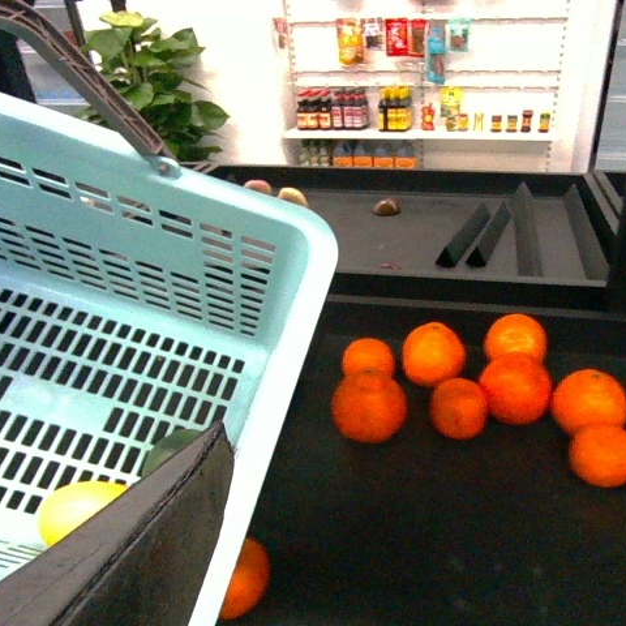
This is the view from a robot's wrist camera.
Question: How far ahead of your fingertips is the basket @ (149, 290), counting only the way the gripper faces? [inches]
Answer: roughly 12.8 inches

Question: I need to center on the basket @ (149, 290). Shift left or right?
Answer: left

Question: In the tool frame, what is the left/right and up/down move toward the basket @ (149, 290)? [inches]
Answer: 8.7 inches left and 5.3 inches down

